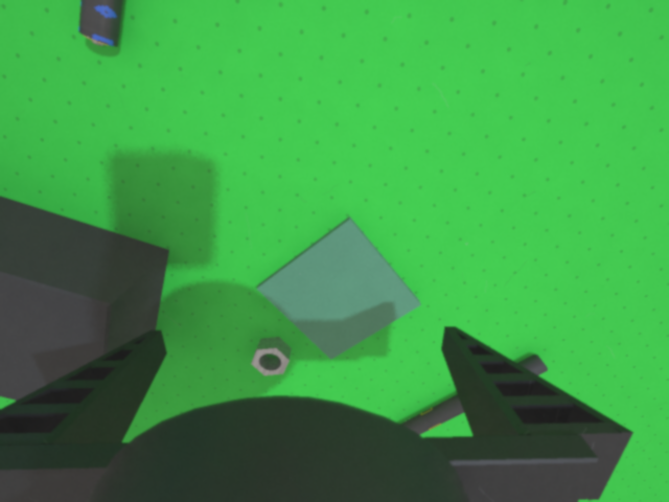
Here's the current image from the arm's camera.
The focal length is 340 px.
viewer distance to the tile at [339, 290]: 0.15 metres
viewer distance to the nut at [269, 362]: 0.17 metres
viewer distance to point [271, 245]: 0.14 metres
